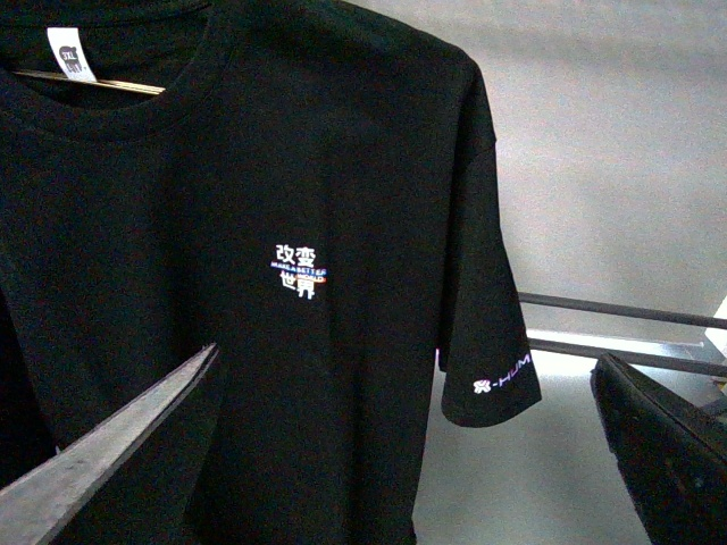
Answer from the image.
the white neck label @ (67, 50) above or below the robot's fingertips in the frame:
above
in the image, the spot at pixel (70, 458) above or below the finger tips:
below
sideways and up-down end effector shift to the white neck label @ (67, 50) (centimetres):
left: 17.7 and up: 5.2
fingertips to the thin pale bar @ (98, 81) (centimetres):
26.8
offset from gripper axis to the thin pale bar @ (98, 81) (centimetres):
left: 16.5 and up: 3.6
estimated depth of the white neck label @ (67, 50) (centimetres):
25.4
